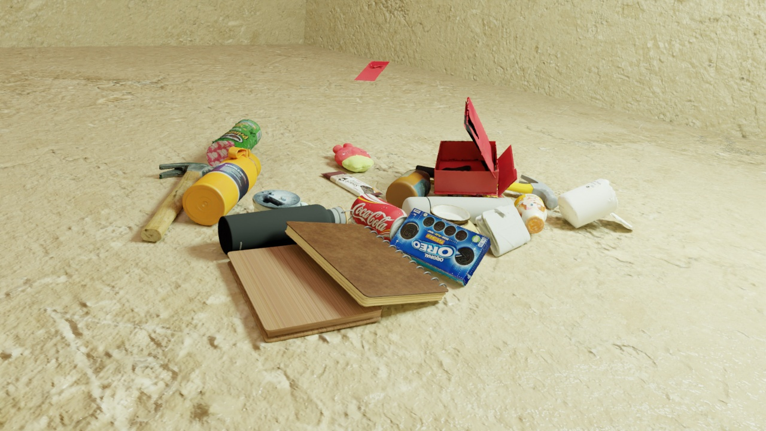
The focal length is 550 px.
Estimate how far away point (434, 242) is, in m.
0.880
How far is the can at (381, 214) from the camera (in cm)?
97.3
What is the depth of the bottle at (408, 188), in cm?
114.9
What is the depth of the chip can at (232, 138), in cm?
127.0
